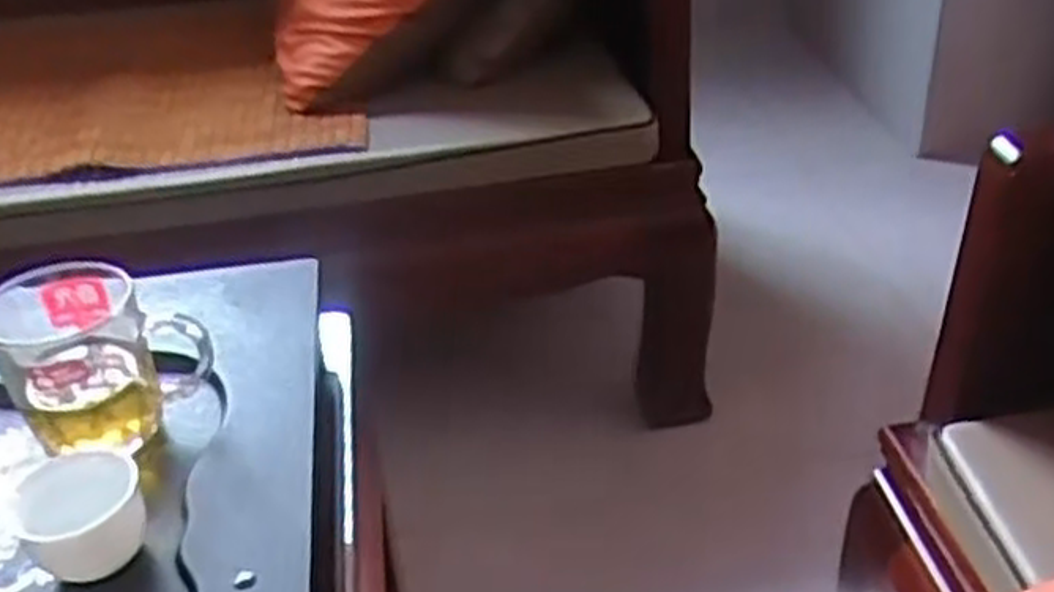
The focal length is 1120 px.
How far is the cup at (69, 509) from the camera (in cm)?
50.5
